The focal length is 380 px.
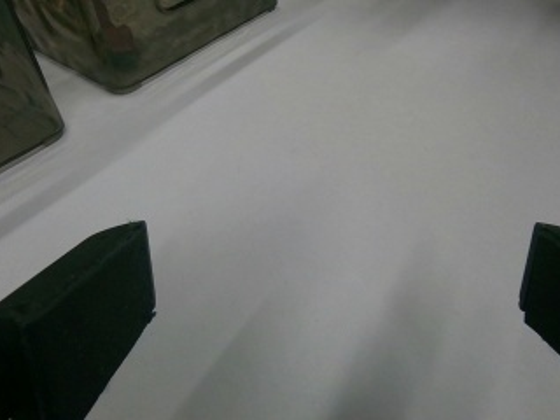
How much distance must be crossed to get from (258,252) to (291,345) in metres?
0.039

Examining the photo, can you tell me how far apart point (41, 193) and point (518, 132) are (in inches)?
9.64

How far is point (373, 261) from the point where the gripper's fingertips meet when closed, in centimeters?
4.6

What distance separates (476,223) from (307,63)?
0.141 m

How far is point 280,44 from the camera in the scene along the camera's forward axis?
252 mm

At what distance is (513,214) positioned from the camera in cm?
17.1

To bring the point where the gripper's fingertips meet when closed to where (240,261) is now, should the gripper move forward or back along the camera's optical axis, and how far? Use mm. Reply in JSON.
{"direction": "forward", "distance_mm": 35}

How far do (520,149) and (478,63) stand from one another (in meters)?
0.088

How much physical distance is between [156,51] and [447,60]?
0.618 feet

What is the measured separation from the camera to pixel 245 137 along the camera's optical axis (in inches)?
7.57

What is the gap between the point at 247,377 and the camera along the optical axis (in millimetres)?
122

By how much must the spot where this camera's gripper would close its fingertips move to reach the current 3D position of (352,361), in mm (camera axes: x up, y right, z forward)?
(-43, 8, 13)

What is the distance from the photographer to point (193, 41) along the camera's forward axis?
228mm

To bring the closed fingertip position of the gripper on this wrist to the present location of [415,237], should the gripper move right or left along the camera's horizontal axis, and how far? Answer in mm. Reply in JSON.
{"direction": "right", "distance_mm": 42}

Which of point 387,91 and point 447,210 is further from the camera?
point 387,91

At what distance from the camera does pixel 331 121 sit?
20.5cm

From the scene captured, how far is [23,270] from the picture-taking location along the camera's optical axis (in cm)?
14.1

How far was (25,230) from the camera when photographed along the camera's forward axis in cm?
15.2

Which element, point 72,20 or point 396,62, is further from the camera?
point 396,62

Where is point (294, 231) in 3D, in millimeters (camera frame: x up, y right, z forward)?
(-9, 6, 158)

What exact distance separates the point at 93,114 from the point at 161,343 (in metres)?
0.128

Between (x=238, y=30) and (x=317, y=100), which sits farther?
(x=238, y=30)

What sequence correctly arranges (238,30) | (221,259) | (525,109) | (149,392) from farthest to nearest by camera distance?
(238,30) → (525,109) → (221,259) → (149,392)

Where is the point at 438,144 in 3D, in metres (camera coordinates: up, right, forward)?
(0.035, 0.085, 0.199)

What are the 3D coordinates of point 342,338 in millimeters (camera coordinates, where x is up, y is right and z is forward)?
(-45, 22, 131)

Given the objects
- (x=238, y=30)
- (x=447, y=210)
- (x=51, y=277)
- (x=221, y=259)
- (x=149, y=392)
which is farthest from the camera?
(x=238, y=30)

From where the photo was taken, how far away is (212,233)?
15.6 centimetres
